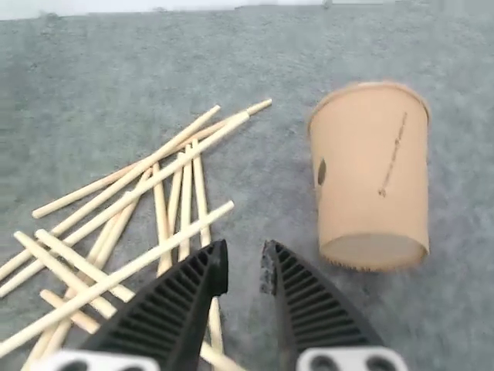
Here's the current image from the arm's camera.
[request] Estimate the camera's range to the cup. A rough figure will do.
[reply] ~0.17 m
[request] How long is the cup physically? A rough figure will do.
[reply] ~0.10 m
